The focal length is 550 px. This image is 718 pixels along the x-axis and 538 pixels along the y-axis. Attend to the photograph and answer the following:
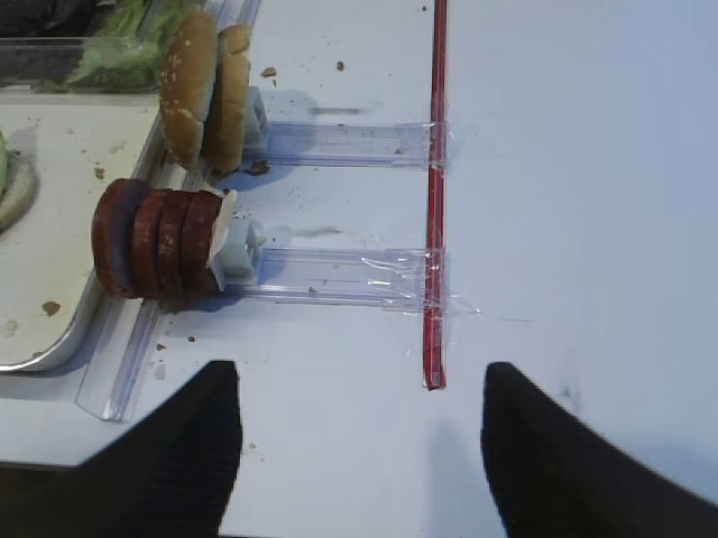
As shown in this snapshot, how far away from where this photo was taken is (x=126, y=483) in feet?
0.239

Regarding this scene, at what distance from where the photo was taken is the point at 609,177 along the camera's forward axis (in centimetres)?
36.0

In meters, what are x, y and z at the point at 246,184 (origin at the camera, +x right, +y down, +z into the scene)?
(-0.080, -0.047, 0.377)

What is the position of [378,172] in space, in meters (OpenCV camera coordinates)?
(0.011, -0.055, 0.376)

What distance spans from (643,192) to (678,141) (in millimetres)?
54

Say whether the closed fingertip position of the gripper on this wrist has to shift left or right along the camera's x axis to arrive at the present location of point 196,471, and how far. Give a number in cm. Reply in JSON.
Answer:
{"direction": "left", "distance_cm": 2.8}

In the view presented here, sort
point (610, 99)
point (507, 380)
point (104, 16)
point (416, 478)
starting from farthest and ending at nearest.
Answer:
point (104, 16), point (610, 99), point (416, 478), point (507, 380)

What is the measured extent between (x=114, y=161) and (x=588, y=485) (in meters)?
0.391

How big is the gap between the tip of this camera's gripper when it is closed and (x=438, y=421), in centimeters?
17.5

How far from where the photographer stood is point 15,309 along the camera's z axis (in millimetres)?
330

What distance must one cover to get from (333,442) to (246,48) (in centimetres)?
22.4

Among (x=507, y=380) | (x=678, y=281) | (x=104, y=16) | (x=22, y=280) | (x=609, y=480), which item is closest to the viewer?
(x=609, y=480)

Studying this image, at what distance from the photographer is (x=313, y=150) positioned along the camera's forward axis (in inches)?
15.36

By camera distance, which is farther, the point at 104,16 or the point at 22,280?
the point at 104,16

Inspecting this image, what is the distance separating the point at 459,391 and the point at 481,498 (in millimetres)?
52

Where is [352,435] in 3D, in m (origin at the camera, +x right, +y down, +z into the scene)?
(-0.005, 0.094, 0.280)

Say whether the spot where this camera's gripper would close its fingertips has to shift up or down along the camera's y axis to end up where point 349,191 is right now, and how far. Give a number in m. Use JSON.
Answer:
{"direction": "up", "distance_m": 0.074}

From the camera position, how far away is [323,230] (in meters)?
0.352

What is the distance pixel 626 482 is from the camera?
73mm

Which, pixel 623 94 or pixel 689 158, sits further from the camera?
pixel 623 94

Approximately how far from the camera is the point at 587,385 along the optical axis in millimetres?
287

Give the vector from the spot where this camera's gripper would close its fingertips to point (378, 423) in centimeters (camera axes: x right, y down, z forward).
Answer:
(0.9, 5.5, 16.3)

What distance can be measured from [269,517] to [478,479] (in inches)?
3.98

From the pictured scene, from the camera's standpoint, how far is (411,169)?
1.230 feet

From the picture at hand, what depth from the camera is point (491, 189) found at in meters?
0.361

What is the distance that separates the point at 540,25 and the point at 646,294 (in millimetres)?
252

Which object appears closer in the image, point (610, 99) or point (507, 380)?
point (507, 380)
